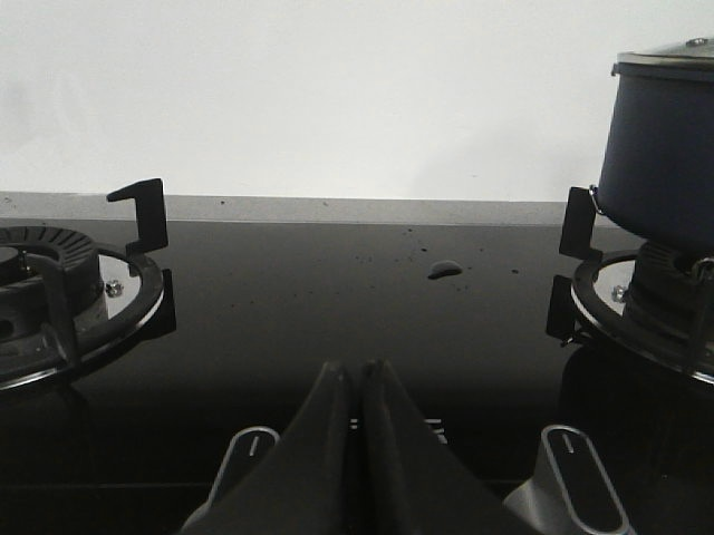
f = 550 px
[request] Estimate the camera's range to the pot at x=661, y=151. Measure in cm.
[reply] 27.6 centimeters
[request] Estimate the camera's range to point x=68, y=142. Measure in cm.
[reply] 53.8 centimeters
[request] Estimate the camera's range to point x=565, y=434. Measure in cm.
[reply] 17.5 centimeters
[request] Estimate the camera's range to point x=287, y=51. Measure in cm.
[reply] 51.5 centimeters
